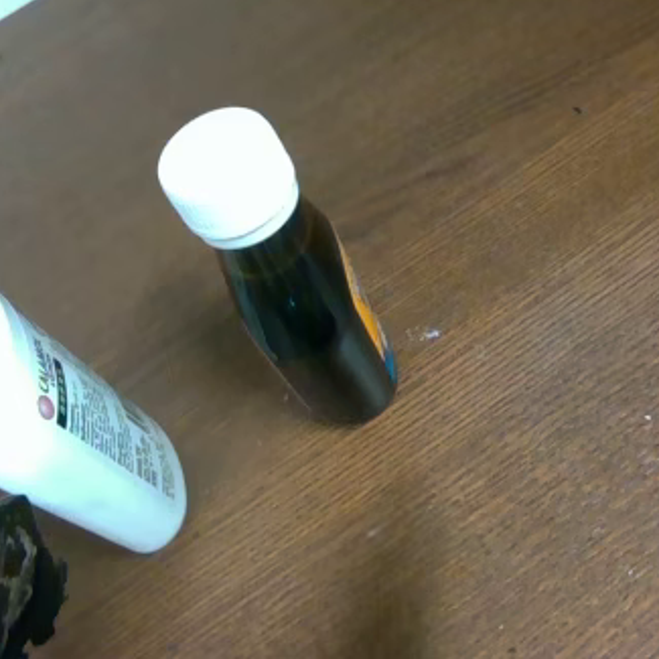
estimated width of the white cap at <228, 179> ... 29 millimetres
